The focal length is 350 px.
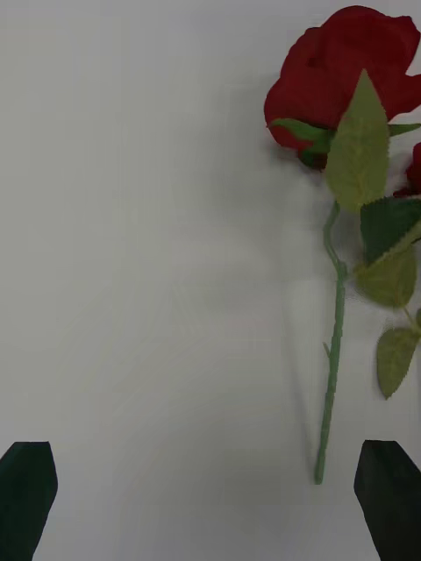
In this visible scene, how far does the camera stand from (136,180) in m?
0.231

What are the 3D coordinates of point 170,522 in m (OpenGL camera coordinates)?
(-0.028, -0.179, -0.251)

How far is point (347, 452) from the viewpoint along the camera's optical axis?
0.267 metres

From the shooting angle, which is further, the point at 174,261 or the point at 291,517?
the point at 291,517

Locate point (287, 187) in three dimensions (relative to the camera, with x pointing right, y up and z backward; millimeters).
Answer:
(56, 67, -246)

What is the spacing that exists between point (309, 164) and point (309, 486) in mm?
244

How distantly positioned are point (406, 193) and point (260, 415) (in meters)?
0.197

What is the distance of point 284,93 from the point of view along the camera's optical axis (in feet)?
0.613

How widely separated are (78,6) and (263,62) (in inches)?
4.96

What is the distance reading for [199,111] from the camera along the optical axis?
23.4 cm

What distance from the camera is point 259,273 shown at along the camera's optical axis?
0.247m

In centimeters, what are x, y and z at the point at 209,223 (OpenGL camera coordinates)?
(0.0, 4.0, -24.0)

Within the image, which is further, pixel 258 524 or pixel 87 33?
pixel 258 524

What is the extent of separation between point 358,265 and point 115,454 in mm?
222

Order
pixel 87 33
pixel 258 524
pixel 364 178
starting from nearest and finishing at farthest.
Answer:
pixel 364 178, pixel 87 33, pixel 258 524

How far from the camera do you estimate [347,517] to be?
271mm

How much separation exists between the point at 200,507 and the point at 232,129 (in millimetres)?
276

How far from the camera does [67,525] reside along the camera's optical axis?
0.240m

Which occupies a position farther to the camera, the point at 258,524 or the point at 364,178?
the point at 258,524

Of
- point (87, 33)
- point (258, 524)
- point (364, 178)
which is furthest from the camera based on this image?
point (258, 524)

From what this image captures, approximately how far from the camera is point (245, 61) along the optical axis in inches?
9.29

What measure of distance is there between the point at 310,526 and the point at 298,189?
0.260 meters

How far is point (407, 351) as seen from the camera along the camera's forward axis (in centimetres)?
26.5
